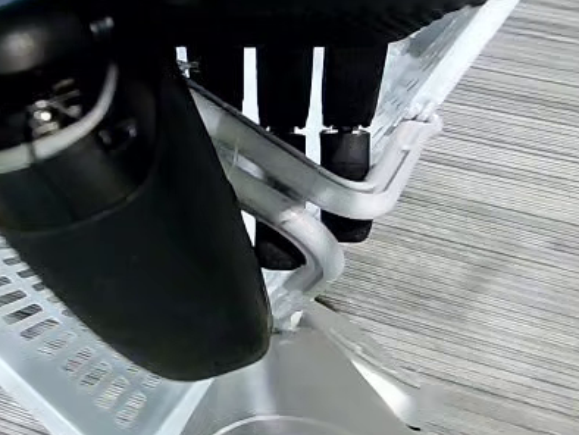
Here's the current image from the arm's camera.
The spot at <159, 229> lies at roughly 61 mm from the camera.
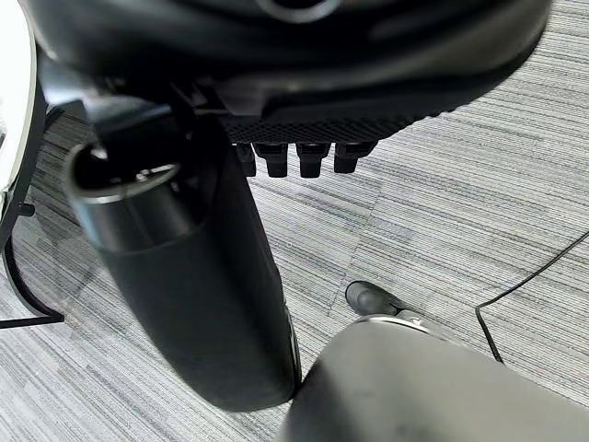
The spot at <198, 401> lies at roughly 657 mm from the camera.
